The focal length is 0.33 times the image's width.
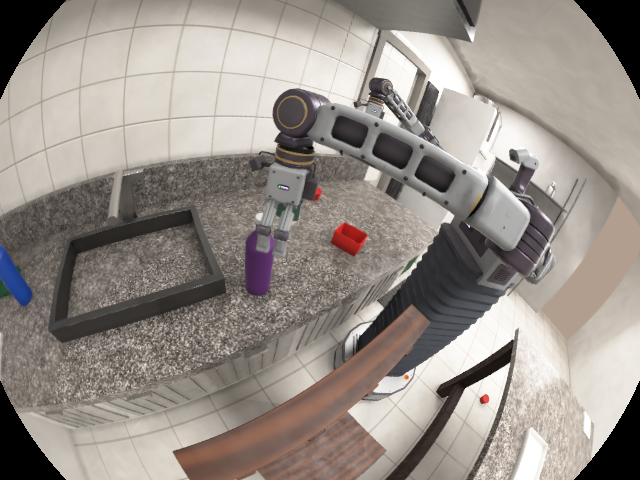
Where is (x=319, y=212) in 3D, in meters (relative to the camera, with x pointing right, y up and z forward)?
(-0.003, 0.164, 1.248)

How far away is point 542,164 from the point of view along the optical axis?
6.661 feet

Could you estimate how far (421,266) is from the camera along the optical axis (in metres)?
0.858

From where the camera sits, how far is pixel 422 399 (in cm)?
122.3

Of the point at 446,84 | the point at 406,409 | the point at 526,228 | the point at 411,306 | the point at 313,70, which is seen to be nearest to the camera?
the point at 526,228

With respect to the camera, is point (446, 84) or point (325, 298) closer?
point (325, 298)

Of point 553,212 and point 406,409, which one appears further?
point 553,212

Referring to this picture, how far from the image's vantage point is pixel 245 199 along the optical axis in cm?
116.1

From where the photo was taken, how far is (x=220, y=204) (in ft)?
3.477

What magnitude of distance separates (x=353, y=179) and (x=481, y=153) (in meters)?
1.552

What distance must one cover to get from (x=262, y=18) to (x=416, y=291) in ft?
5.138

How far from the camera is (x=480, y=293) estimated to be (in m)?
0.623

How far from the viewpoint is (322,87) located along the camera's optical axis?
1150 mm

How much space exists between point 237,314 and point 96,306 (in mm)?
554

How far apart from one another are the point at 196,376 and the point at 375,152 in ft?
3.591

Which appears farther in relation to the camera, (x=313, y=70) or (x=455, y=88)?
(x=455, y=88)

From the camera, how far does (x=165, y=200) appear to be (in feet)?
3.078

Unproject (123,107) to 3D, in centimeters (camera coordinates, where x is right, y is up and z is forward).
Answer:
(-91.8, 61.9, 52.9)

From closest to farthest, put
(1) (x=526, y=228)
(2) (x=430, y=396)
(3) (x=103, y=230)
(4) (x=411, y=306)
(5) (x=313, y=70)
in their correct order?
(1) (x=526, y=228) → (4) (x=411, y=306) → (3) (x=103, y=230) → (5) (x=313, y=70) → (2) (x=430, y=396)

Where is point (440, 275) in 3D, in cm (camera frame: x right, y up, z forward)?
(45.0, -13.3, 69.1)

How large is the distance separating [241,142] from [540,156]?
4548 mm

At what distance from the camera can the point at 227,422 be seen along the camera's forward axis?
0.860m

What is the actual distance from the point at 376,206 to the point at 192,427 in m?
2.014
